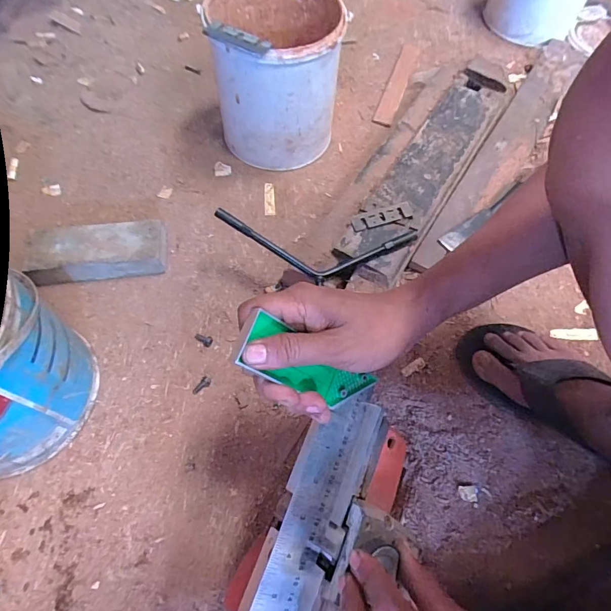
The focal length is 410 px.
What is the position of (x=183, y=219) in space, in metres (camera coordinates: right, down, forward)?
(-0.178, -0.125, 0.596)

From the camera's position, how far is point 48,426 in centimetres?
40.1

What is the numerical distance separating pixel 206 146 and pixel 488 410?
0.576m

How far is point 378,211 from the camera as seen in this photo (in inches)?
21.64

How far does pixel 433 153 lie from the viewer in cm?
61.5

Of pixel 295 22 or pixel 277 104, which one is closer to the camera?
pixel 277 104

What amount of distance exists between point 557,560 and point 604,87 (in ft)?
1.490

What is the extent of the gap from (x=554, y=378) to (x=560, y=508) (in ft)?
0.452

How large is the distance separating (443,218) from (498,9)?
569 millimetres

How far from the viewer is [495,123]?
26.65 inches

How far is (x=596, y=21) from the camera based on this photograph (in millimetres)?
916

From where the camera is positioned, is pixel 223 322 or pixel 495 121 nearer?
pixel 223 322

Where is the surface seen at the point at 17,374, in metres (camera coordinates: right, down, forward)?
(-0.239, 0.057, 0.340)

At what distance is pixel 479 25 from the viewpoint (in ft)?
2.900

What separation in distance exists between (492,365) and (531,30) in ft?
2.512

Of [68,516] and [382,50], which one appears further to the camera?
[382,50]

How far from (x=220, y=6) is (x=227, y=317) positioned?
42.8 centimetres

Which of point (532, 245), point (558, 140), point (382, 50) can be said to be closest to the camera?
point (558, 140)

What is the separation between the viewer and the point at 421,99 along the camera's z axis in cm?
68.9

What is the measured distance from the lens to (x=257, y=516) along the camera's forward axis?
0.423 meters

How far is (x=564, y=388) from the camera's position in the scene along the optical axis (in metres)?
0.444

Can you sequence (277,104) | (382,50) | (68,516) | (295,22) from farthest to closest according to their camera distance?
(382,50)
(295,22)
(277,104)
(68,516)

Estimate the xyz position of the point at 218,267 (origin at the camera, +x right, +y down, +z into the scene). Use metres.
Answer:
(-0.119, -0.052, 0.558)
